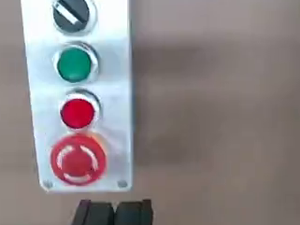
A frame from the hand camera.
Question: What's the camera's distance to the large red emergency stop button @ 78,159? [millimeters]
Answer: 247 mm

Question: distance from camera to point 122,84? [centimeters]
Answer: 25 cm

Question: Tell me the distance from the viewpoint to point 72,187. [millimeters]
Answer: 272 mm

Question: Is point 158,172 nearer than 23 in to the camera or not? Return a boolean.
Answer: true

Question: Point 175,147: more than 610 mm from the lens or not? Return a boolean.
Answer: false

